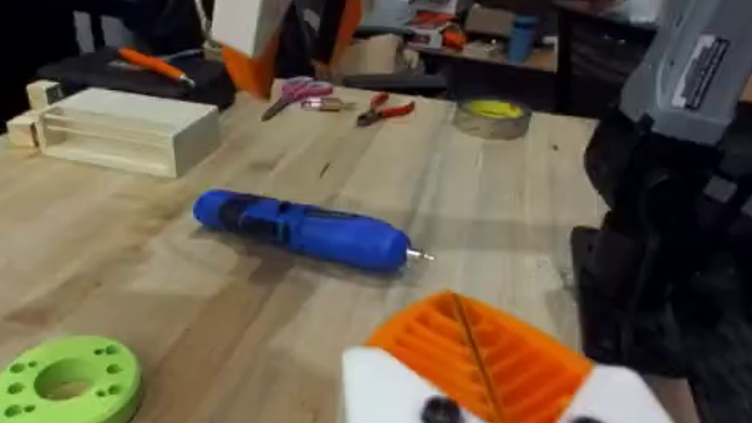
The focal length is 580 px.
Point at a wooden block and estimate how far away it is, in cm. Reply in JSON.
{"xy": [138, 133], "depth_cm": 64.9}
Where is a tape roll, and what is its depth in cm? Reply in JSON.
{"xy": [494, 119], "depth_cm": 79.3}
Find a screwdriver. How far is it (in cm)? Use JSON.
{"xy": [339, 236], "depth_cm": 48.9}
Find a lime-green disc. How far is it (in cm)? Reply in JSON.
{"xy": [64, 393], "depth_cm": 37.1}
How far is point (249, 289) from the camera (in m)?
0.481
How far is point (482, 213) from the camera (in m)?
0.610
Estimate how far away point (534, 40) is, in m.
1.884
